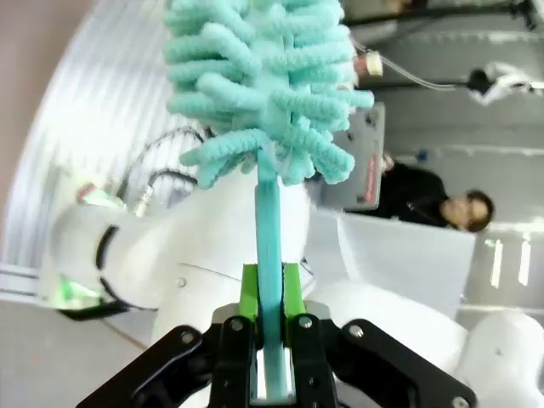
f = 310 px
(1) distance camera the point at x=398, y=233
Measure in m.
Solution: about 0.507 m
(2) Distance from the point at x=87, y=308 to the point at x=498, y=28 in m?
Solution: about 3.489 m
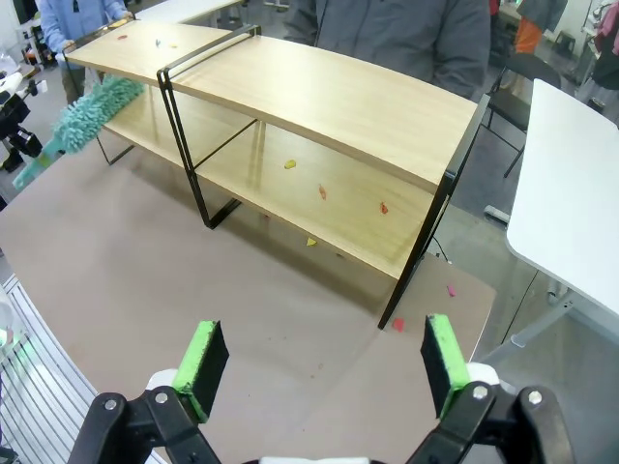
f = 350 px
(3) distance camera the point at x=50, y=395
Measure in m.
Solution: about 0.481 m
(4) Distance from the point at x=480, y=322 to the point at x=341, y=413 in m?
Solution: about 0.309 m
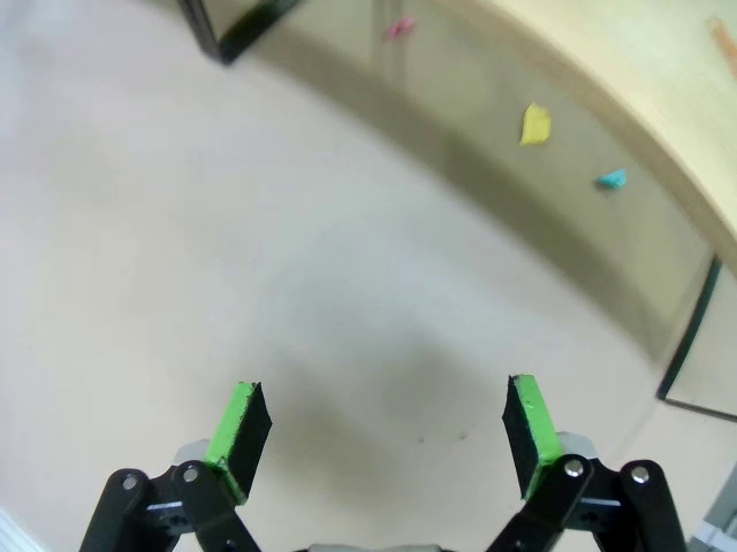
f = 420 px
(5) distance camera the point at x=88, y=83
Measure in m.
Solution: about 0.237 m
(6) Distance from the point at x=669, y=274 to the point at x=694, y=86 in m?
Solution: about 0.221 m
